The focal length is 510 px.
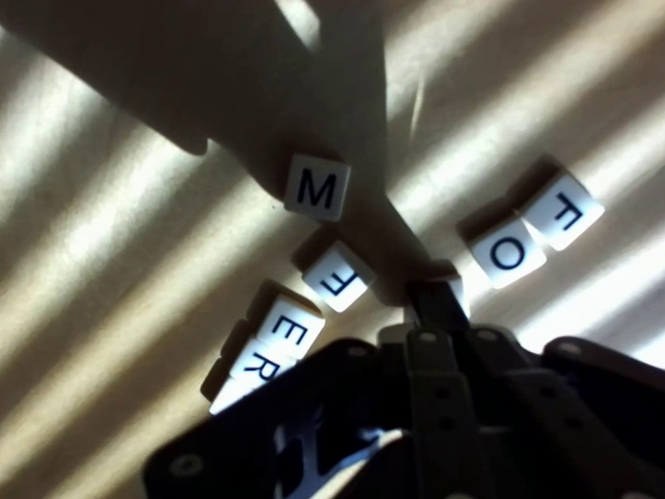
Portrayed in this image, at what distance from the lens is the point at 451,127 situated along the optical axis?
0.505 feet

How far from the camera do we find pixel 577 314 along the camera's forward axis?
6.86 inches

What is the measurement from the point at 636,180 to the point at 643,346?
0.200 ft

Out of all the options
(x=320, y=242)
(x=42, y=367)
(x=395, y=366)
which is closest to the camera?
(x=395, y=366)

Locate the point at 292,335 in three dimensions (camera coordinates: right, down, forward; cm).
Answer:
(-1.4, 3.0, 17.5)

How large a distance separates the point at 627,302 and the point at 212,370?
0.15 metres

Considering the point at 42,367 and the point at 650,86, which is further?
the point at 42,367

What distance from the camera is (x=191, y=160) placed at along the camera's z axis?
6.35 inches

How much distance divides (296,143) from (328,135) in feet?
0.03

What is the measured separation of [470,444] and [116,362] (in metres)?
0.15

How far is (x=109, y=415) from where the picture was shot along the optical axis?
198mm

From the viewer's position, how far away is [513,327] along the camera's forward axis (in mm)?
177

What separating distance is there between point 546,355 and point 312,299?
0.08 metres

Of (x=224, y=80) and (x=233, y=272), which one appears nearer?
(x=224, y=80)

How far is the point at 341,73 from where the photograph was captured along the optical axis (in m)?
0.15

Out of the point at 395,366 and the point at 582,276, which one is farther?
the point at 582,276

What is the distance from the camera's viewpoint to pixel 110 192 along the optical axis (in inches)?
6.55

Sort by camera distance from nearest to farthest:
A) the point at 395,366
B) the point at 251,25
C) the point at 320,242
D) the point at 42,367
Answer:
the point at 395,366 < the point at 251,25 < the point at 320,242 < the point at 42,367

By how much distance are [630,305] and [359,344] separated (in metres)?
0.11

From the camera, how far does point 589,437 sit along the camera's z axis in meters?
0.08

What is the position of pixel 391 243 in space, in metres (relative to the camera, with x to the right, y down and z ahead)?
(0.020, -0.002, 0.168)

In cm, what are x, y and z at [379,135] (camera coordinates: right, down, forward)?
(1.4, -3.5, 15.6)

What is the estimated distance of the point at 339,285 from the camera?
0.17 meters
